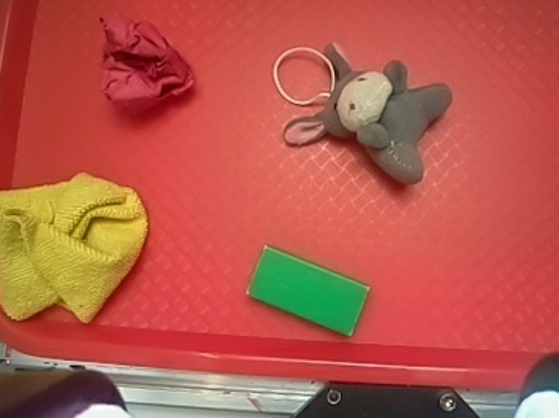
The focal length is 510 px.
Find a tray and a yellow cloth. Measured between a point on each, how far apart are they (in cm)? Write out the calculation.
Tray: pixel (534, 260), depth ~ 28.9 cm
Yellow cloth: pixel (56, 240), depth ~ 26.0 cm
Difference in the image plane ~ 26.0 cm
Depth difference = 28.9 - 26.0 = 2.9 cm
Total distance = sqrt(difference in the image plane**2 + depth difference**2) = sqrt(26.0**2 + 2.9**2) = 26.2 cm
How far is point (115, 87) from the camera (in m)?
0.270
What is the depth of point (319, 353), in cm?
28.1
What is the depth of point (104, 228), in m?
0.279
